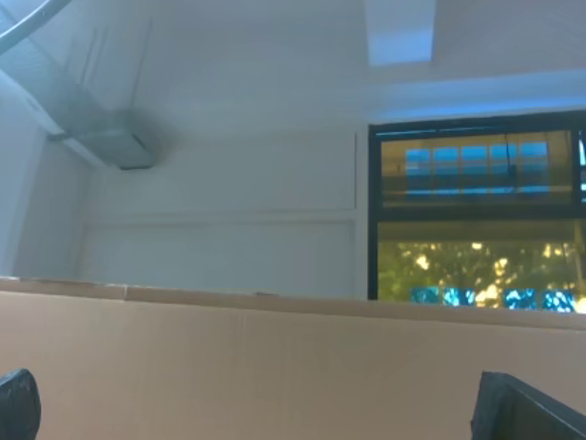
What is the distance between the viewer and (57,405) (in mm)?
918

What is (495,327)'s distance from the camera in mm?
877

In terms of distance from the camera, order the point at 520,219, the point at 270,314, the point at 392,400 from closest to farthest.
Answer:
the point at 392,400 < the point at 270,314 < the point at 520,219

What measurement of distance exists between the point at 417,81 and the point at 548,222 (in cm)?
109.8

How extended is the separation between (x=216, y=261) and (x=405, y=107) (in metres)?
1.457

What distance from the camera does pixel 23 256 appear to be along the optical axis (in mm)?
2491

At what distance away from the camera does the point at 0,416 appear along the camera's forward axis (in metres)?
0.076

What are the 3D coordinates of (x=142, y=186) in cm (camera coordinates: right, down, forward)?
(-100.9, -22.4, 302.5)

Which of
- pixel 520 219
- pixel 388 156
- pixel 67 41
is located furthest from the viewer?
pixel 388 156

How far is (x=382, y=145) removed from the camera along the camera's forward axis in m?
3.002

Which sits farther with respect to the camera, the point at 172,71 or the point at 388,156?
the point at 388,156

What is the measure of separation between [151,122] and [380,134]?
148.8cm

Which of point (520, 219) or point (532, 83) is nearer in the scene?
point (532, 83)

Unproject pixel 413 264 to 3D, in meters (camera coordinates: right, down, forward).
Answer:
(0.699, 0.261, 2.735)

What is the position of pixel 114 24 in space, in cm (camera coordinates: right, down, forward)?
(-93.5, -102.0, 234.7)

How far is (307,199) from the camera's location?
111.68 inches

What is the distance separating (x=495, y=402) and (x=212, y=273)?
2736mm

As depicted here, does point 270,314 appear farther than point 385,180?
No

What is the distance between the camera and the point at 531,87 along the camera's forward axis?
8.438 feet

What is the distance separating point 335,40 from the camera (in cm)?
239.7

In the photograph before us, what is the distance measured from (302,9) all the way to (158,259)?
1.659 meters

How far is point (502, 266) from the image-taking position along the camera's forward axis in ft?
8.765

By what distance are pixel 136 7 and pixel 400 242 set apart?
1.931m
